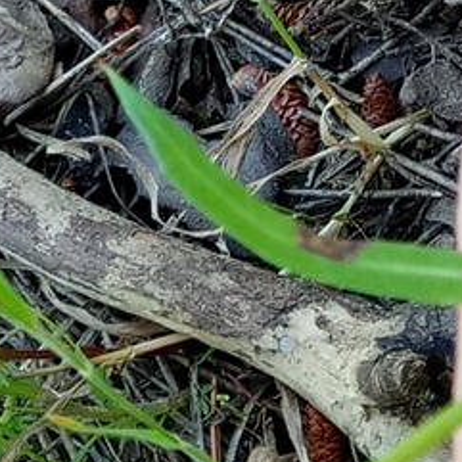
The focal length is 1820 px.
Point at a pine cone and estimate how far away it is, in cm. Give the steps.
Location: (282, 106)
Opposite edges: (242, 66), (315, 152)
Size in the image = √((315 − 242)² + (152 − 66)²) = 113 px
True size ≈ 1.5 cm
Distance = focal length × true size ÷ size in the image = 1820 × 1.5 ÷ 113 = 24.2 cm
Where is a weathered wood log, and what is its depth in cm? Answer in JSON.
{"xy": [206, 298], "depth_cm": 22.4}
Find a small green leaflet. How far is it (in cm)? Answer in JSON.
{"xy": [399, 259], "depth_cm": 16.1}
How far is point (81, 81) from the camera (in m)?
0.26
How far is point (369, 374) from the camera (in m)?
0.21
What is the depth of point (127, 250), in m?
0.23
